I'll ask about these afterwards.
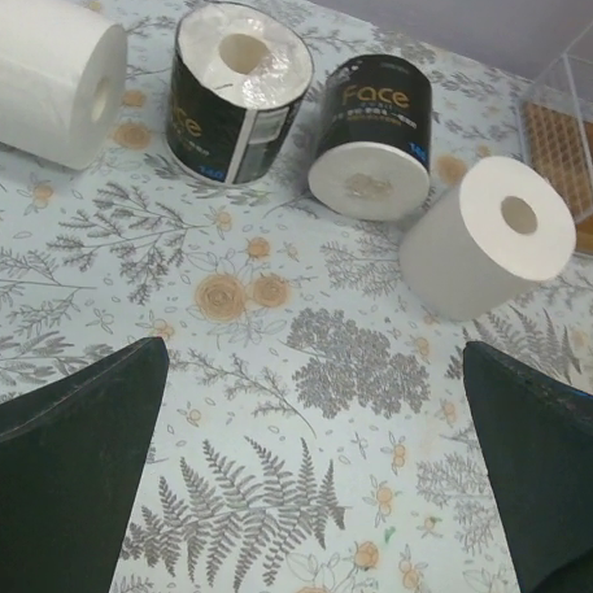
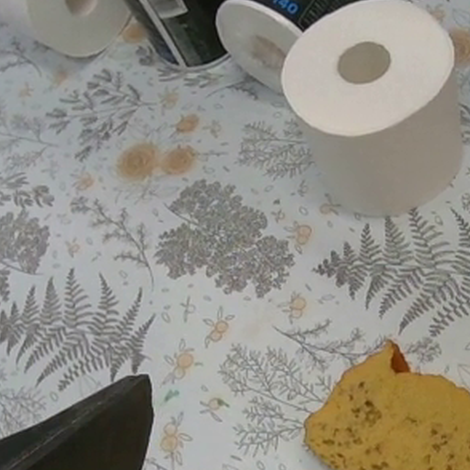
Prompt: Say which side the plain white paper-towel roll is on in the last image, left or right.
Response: right

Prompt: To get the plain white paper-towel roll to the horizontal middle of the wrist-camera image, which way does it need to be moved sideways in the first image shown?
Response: left

